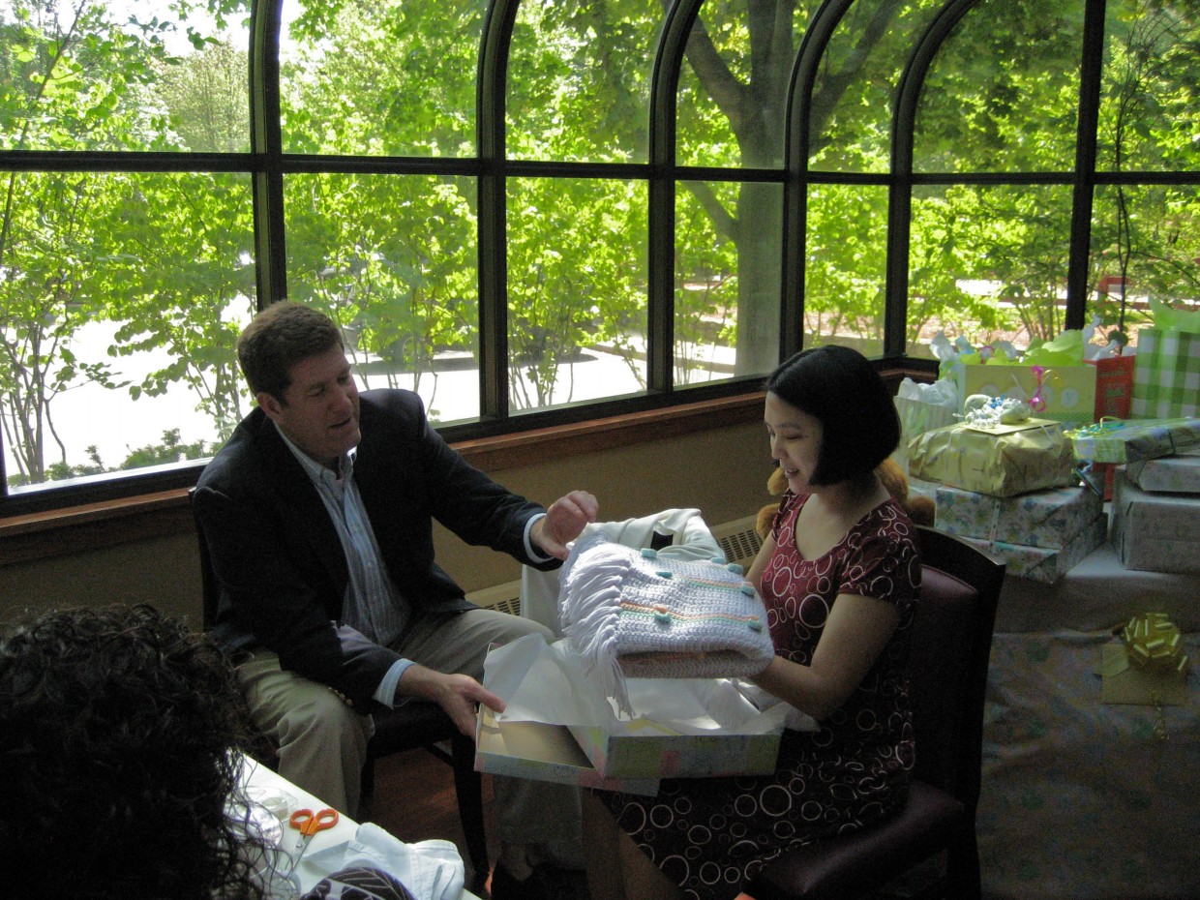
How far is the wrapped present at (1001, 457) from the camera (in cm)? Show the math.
Opposite edges: (907, 463), (1074, 455)
Real size across the line of sight ≈ 36.3 cm
Apparent size = √((1074 - 907)² + (463 - 455)²) = 167 px
Focal length ≈ 1070 px
Distance = focal length · real size / apparent size = 1070 · 36.3 / 167 = 232.6 cm
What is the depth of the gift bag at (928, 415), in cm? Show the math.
Opposite edges: (905, 377), (905, 465)
Real size across the line of sight ≈ 23.0 cm
Apparent size = 465 - 377 = 88 px
Distance = focal length · real size / apparent size = 1070 · 23.0 / 88 = 279.7 cm
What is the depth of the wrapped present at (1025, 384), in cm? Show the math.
Opposite edges: (960, 393), (1095, 393)
Real size across the line of sight ≈ 35.5 cm
Apparent size = 1095 - 960 = 135 px
Distance = focal length · real size / apparent size = 1070 · 35.5 / 135 = 281.4 cm
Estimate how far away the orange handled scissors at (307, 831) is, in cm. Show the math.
Opposite edges: (294, 856), (338, 813)
Real size across the line of sight ≈ 7.3 cm
Apparent size = √((338 - 294)² + (856 - 813)²) = 62 px
Distance = focal length · real size / apparent size = 1070 · 7.3 / 62 = 126.0 cm
